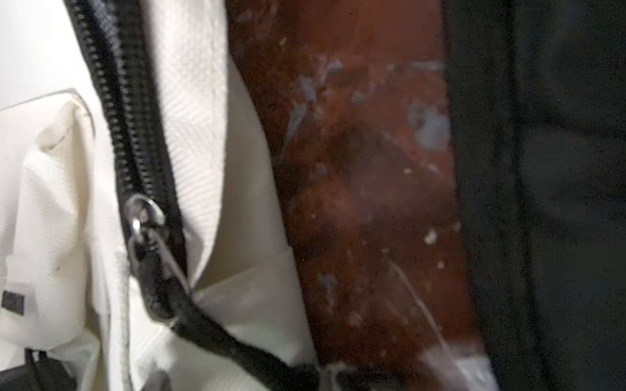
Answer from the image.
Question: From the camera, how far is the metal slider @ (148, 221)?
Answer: approx. 0.087 m

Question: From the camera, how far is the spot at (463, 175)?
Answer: approx. 0.081 m

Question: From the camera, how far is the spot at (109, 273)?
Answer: approx. 0.116 m

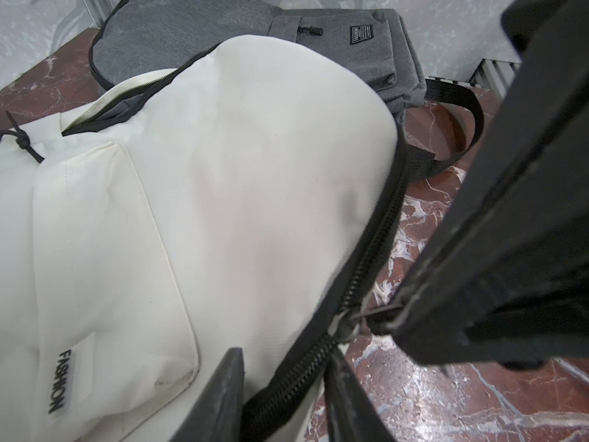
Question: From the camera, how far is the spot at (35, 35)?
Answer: approx. 0.386 m

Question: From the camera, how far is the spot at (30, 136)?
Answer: approx. 0.231 m

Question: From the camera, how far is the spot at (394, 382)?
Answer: approx. 0.187 m

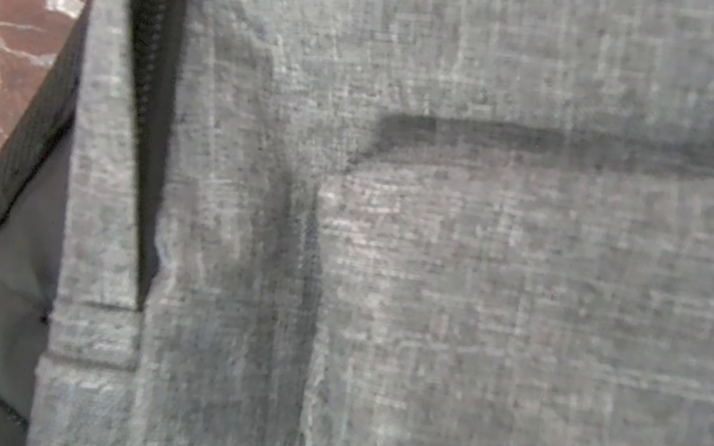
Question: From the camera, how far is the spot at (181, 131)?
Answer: approx. 0.094 m

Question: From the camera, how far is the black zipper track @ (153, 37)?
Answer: approx. 0.091 m

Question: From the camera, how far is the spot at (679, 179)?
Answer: approx. 0.074 m

